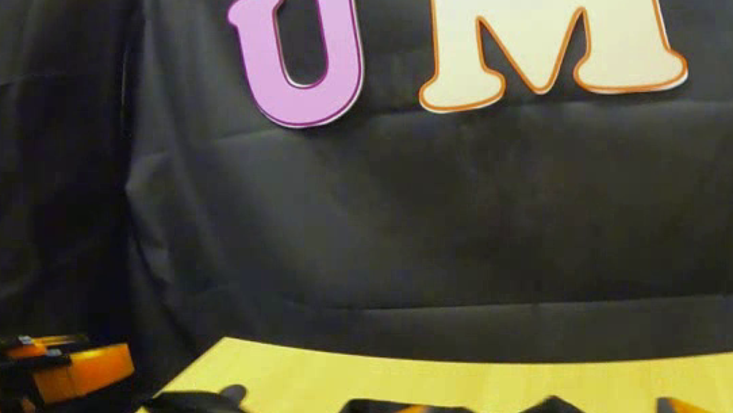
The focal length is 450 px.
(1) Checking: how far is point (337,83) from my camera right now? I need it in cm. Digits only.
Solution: 66.4
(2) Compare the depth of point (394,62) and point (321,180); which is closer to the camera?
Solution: point (394,62)
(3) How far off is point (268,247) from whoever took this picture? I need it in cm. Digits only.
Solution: 81.7
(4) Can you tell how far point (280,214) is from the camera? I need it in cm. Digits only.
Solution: 78.2
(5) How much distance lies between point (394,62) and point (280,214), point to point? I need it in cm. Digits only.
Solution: 34.6
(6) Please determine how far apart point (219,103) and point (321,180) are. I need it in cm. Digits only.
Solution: 26.5
